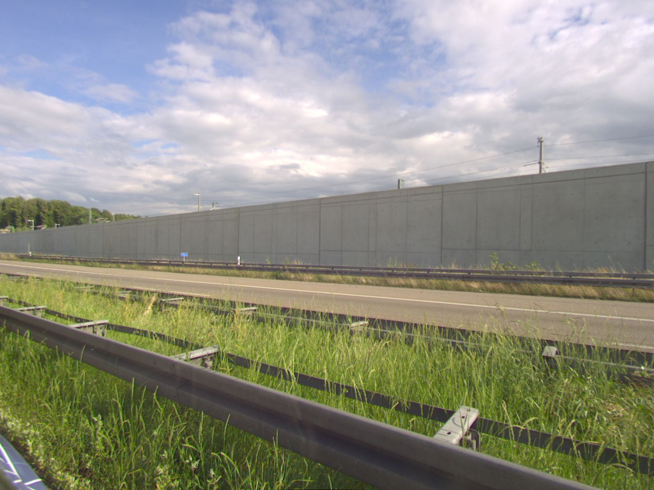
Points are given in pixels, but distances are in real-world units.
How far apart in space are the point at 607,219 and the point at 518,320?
46.9 ft

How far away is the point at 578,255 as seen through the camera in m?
20.9

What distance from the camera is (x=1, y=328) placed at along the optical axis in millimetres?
5791

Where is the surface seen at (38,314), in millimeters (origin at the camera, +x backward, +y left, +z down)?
(-5478, 3904, 908)

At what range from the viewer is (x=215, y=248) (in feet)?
132

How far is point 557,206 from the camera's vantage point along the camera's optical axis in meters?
21.5

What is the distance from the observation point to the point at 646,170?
19175mm

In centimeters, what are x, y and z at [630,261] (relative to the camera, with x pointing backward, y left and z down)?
(-1953, -1442, 78)

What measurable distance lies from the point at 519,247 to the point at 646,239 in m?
5.48

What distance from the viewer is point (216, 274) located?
1174 inches

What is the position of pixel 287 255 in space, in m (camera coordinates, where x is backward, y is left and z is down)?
(-33.89, 3.23, 0.82)

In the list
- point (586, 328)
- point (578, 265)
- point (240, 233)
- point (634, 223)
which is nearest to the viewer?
point (586, 328)

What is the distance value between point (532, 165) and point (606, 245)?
79.5ft

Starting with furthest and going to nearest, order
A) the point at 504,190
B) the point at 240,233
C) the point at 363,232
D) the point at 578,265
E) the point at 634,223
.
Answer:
the point at 240,233, the point at 363,232, the point at 504,190, the point at 578,265, the point at 634,223

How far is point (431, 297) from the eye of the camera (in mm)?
14811

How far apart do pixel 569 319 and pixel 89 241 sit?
64789 millimetres

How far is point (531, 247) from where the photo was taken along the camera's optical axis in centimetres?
2225

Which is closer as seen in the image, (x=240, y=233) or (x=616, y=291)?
(x=616, y=291)

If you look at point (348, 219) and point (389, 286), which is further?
point (348, 219)

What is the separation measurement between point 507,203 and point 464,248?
3.46 meters

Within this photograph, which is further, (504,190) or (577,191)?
(504,190)

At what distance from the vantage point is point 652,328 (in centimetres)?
869

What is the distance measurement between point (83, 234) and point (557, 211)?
207 feet
